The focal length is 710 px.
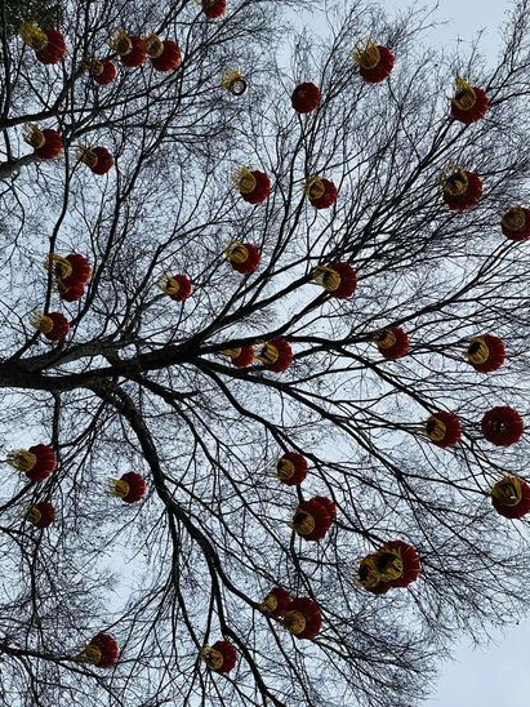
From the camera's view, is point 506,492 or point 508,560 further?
point 508,560

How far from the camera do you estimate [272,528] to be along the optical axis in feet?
22.0

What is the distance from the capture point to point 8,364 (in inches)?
254

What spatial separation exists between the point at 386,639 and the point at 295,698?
42.3 inches

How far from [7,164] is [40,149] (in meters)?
2.21

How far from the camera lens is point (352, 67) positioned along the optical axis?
6831 millimetres

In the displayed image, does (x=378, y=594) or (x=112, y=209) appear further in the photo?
(x=112, y=209)

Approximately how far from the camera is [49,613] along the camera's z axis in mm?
6631

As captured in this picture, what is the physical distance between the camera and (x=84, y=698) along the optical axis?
6.59 m

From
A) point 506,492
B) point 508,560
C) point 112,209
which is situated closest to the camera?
point 506,492

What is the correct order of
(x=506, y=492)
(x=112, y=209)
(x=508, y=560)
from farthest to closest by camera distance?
(x=112, y=209) > (x=508, y=560) > (x=506, y=492)

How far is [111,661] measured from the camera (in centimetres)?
575

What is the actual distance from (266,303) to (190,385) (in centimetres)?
161

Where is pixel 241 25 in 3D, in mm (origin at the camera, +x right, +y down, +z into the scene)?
(-271, -3885, 8411)

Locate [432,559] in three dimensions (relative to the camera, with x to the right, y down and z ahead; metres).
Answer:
(1.47, 1.79, 6.23)

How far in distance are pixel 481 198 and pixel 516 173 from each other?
1.39ft

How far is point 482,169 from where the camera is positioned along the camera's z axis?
6.59m

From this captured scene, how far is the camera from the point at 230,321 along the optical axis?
21.0ft

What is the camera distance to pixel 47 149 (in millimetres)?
6404

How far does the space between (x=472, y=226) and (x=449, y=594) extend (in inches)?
130

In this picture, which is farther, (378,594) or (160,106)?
(160,106)

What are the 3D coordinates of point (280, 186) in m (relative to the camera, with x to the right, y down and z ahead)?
(0.15, -1.63, 6.92)

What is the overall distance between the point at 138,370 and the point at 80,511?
181 centimetres
